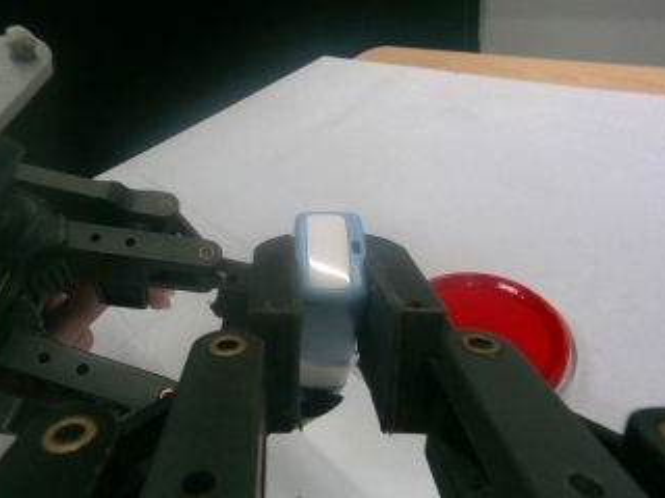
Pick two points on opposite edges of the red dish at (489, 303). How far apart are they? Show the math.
Physical size ≈ 6.7 cm
Edges: (442, 275), (573, 359)
Size in the image = √((573 − 442)² + (359 − 275)²) = 156 px
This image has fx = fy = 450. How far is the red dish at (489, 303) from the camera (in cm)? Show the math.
Depth = focal length × physical size / size in the image = 450 × 6.7 / 156 = 19.3 cm
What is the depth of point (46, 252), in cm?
12.9
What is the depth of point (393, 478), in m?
0.176
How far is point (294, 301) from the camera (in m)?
0.076
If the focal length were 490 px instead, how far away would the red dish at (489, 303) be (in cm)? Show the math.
Depth = focal length × physical size / size in the image = 490 × 6.7 / 156 = 21.0 cm
